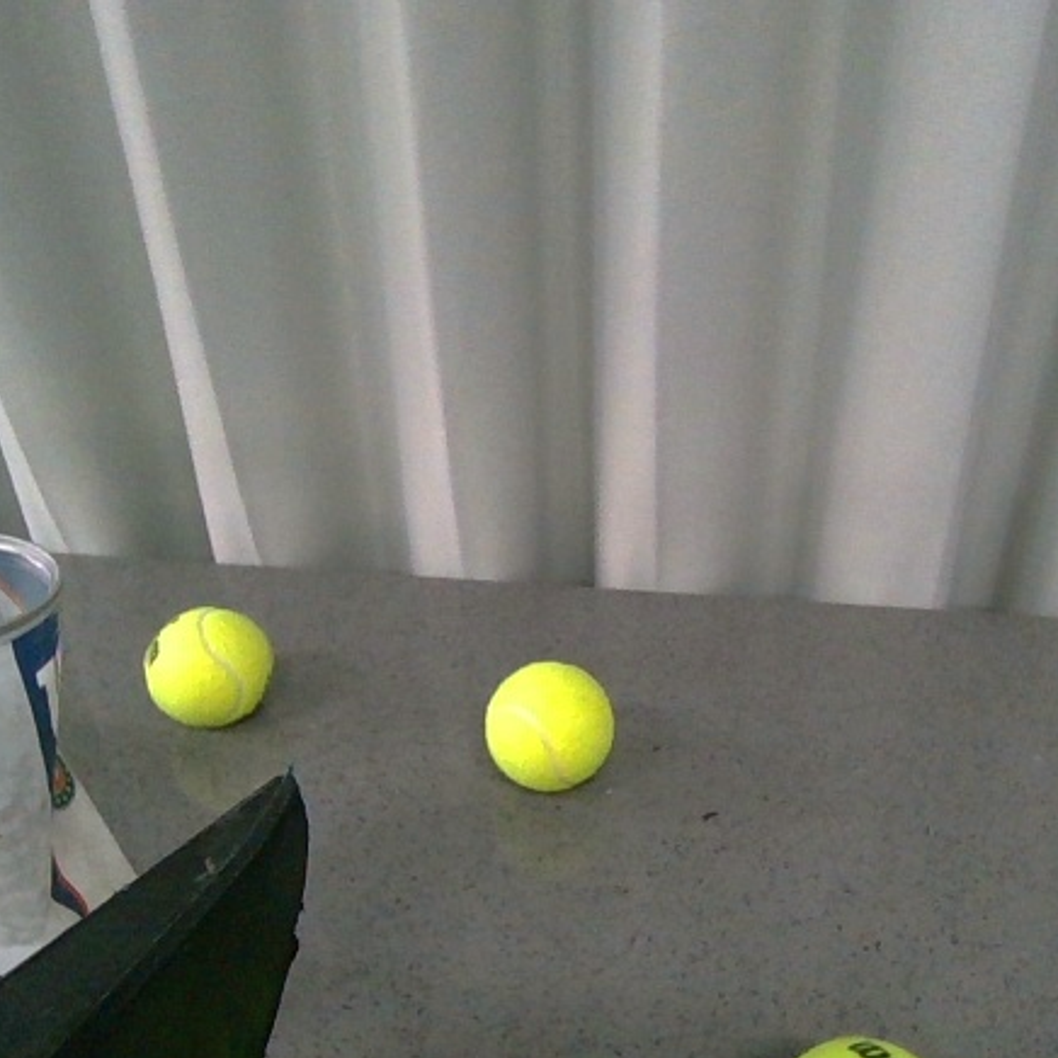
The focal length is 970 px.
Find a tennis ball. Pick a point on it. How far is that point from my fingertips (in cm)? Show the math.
Where the fingertips would meet: at (690, 811), depth ~ 10.0 cm
Tennis ball: at (212, 656), depth ~ 54.0 cm
Ahead = object depth - fingertip depth = 54.0 - 10.0 = 44.0 cm
Right of the fingertips ~ -23.3 cm
Down from the fingertips ~ 1.2 cm
Straight-line distance = sqrt(ahead**2 + right**2 + down**2) = sqrt(44.0**2 + (-23.3)**2 + 1.2**2) = 49.8 cm
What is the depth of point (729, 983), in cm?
42.1
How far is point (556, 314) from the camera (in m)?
0.658
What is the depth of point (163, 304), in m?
0.627
